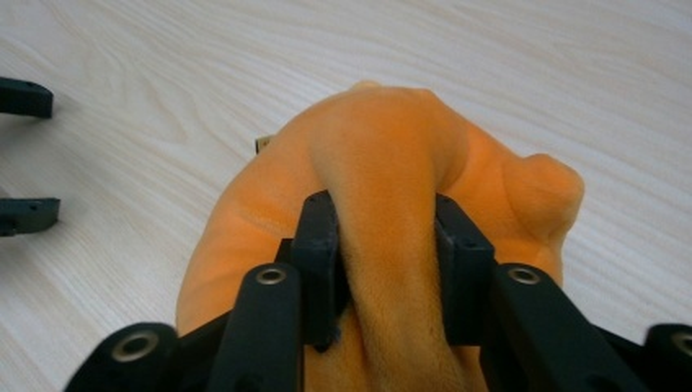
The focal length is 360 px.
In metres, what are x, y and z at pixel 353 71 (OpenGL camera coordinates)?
(0.006, 0.083, -0.234)

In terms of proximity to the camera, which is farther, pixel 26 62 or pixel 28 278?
pixel 26 62

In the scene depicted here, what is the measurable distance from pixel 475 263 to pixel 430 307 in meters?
0.015

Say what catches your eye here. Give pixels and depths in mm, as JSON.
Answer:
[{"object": "orange plush toy", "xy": [392, 154], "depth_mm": 94}]

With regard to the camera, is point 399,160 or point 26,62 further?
point 26,62

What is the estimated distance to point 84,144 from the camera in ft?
0.736

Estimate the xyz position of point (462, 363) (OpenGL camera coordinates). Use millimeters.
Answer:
(27, -39, -82)

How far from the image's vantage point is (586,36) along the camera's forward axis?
232 millimetres

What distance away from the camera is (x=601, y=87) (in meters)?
0.215

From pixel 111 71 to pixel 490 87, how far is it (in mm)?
258

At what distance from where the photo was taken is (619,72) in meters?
0.219

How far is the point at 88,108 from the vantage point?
0.773 feet

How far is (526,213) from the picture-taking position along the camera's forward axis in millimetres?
122

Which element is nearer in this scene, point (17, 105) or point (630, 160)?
point (630, 160)

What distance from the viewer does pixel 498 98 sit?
0.713ft

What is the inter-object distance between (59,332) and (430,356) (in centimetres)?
19.2

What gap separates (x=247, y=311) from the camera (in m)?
0.061

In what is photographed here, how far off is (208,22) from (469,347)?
0.276 metres
